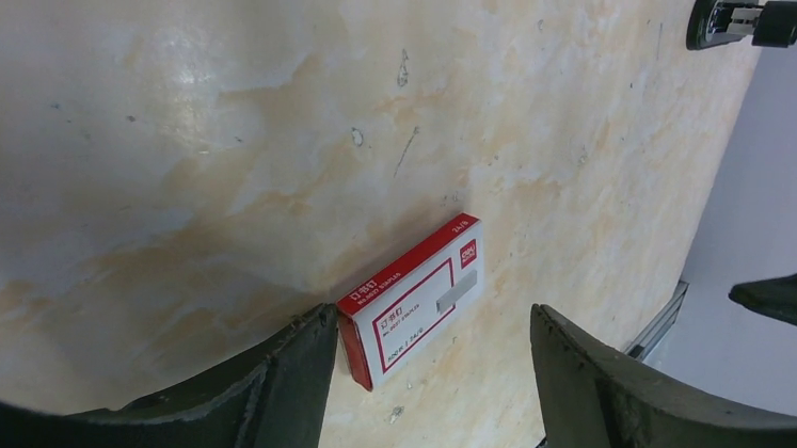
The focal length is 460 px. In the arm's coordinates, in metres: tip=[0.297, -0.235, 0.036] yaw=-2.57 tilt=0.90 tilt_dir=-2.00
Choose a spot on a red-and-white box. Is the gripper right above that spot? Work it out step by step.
Red-and-white box: pixel (396, 312)
Going straight down, the gripper lands at: (397, 298)
Offset right in the picture ~ 0.000 m
Offset up in the picture ~ -0.004 m
Picture right, in the arm's axes = (cos(yaw), sin(yaw)) = (cos(-2.57), sin(-2.57)) = (-0.841, -0.541)
Picture up, in the arm's axes = (-sin(yaw), cos(yaw)) = (0.541, -0.841)
Move = offset right * picture right + offset up * picture up = 0.000 * (-0.841, -0.541) + (-0.004) * (0.541, -0.841) = (-0.002, 0.003) m
Goal = tip + move = (0.297, -0.235) + (-0.002, 0.003) = (0.295, -0.232) m
Length of the move = sqrt((-0.002)**2 + 0.003**2) = 0.004 m
Lined up (within 0.02 m)? 0.004 < 0.02, so yes
